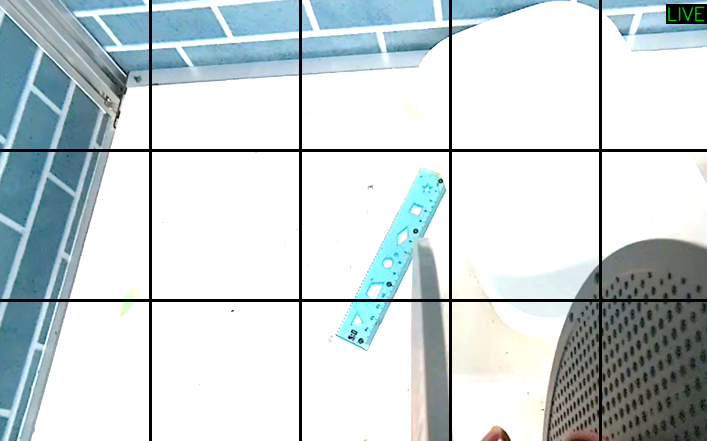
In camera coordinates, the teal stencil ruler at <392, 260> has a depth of 414 mm.
